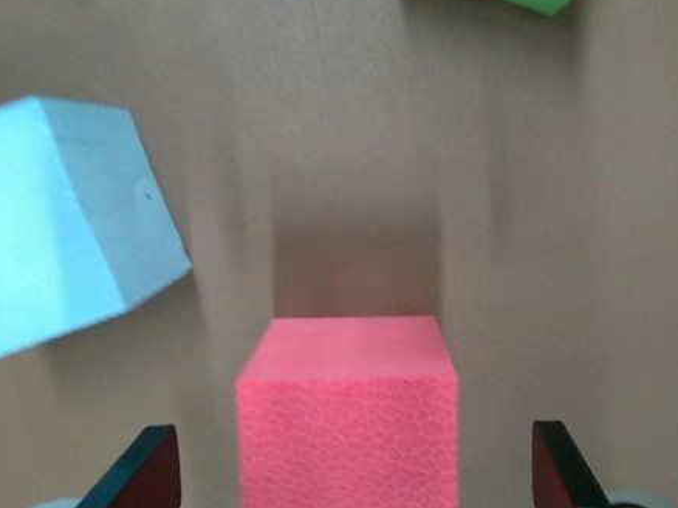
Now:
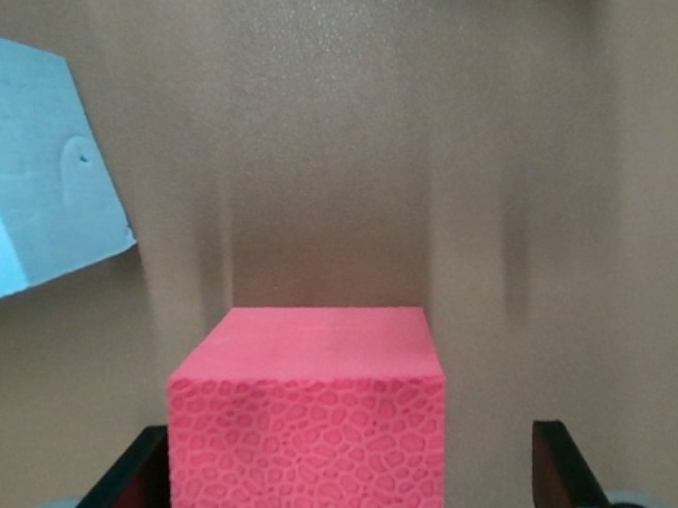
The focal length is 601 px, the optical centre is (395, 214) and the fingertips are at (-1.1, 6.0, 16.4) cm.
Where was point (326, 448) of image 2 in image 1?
[363, 434]
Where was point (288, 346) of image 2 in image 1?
[328, 351]
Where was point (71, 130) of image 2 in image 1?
[139, 174]
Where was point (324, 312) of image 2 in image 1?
[353, 321]
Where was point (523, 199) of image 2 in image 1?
[519, 222]
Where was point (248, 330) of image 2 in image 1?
[292, 338]
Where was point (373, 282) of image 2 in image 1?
[393, 295]
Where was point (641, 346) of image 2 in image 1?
[622, 345]
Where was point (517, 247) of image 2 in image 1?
[515, 262]
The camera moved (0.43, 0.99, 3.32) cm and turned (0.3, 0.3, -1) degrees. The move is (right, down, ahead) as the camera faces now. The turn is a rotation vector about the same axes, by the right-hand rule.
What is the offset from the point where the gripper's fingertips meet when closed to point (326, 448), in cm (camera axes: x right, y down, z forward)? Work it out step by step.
Same point in image 1: (363, 434)
Lens distortion: small
Corrected for the turn = (363, 434) rotated by (-0.3, -0.3, 1) degrees = (356, 437)
Shift in x = 356 − 326 = 30 px
Pixels from centre = 356 − 395 = -39 px
Depth = (focal length × move right − pixels from centre × move ahead) ÷ shift = (601 × 0.43 − (-39) × 3.32) ÷ 30 = (258.43 − (-129.48)) ÷ 30 = 387.91 ÷ 30 = 12.9 cm
Right of the camera = (x − centre x) × depth ÷ focal length = (326 − 395) × 12.9 ÷ 601 = -1.5 cm
Down from the camera = (y − centre y) × depth ÷ focal length = (448 − 214) × 12.9 ÷ 601 = 5.0 cm
Offset = (right, down, depth) − fingertips = (-1.5, 5.0, 12.9) − (-1.1, 6.0, 16.4) = (-0.4, -1.0, -3.5) cm
Between the fingers? maybe
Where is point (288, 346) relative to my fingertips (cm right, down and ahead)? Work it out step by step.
Same point in image 1: (328, 351)
Lens distortion: small
Corrected for the turn = (328, 351) rotated by (-0.3, -0.3, 1) degrees = (322, 353)
Shift in x = 322 − 288 = 34 px
Pixels from centre = 322 − 395 = -73 px
Depth = (focal length × move right − pixels from centre × move ahead) ÷ shift = (601 × 0.43 − (-73) × 3.32) ÷ 34 = (258.43 − (-242.36)) ÷ 34 = 500.79 ÷ 34 = 14.7 cm
Right of the camera = (x − centre x) × depth ÷ focal length = (288 − 395) × 14.7 ÷ 601 = -2.6 cm
Down from the camera = (y − centre y) × depth ÷ focal length = (346 − 214) × 14.7 ÷ 601 = 3.2 cm
Offset = (right, down, depth) − fingertips = (-2.6, 3.2, 14.7) − (-1.1, 6.0, 16.4) = (-1.5, -2.8, -1.7) cm
Between the fingers? no
